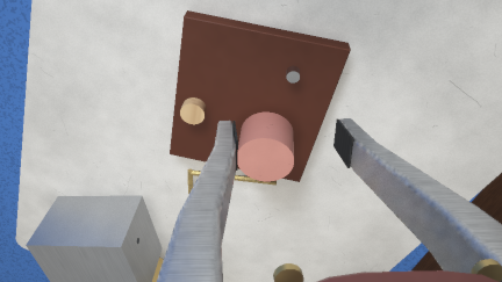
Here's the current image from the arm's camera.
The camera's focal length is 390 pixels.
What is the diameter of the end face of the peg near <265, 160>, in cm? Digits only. 3
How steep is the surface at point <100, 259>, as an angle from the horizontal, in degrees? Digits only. 0
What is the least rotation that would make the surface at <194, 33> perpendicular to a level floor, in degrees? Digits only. 90
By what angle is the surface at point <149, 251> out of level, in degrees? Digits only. 90
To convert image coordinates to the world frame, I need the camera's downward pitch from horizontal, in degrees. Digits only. 51
